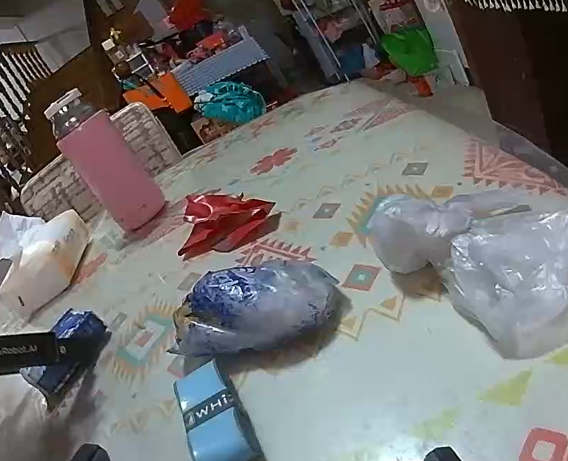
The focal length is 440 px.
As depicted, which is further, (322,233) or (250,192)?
(250,192)

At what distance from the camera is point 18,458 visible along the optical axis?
239mm

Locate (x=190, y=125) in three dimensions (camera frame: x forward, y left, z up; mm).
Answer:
(2720, 587, 697)

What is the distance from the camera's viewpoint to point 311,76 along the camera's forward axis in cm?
438.9

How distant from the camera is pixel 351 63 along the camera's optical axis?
3789 mm

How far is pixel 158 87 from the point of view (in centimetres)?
270.5

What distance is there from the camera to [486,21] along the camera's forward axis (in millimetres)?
1237

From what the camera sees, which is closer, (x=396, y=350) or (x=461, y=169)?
(x=396, y=350)

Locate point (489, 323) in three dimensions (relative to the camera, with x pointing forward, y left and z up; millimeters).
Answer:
(159, -84, -34)

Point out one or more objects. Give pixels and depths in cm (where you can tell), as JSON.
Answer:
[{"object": "clear plastic bag", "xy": [492, 252]}, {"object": "crumpled red wrapper", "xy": [223, 220], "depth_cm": 35.1}, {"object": "pink bottle", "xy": [110, 168], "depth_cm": 47.1}, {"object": "light blue roll", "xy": [217, 421], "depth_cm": 16.5}, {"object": "white tissue pack", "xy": [39, 262], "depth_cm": 45.1}]

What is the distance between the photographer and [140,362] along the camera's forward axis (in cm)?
26.4

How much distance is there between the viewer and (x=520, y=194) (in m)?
0.23

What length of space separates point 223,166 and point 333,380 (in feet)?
1.31

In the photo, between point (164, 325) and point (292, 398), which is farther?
point (164, 325)

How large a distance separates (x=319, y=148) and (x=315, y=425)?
0.31 m

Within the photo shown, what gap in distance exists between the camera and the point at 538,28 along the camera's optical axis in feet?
3.54

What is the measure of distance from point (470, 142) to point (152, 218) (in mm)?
362

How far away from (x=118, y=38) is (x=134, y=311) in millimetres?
3120
